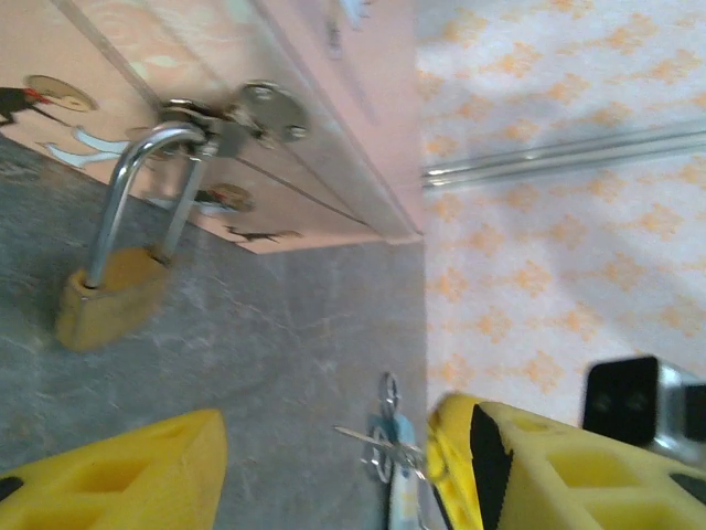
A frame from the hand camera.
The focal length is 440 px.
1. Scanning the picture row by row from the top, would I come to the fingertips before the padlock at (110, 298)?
no
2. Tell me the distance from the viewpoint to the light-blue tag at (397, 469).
0.385 m
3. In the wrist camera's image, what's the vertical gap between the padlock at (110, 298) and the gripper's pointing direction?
0.015 m up
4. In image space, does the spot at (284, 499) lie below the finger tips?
yes
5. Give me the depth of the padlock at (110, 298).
0.114 m
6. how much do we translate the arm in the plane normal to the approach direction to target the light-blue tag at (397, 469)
0.040 m to the right and 0.259 m down
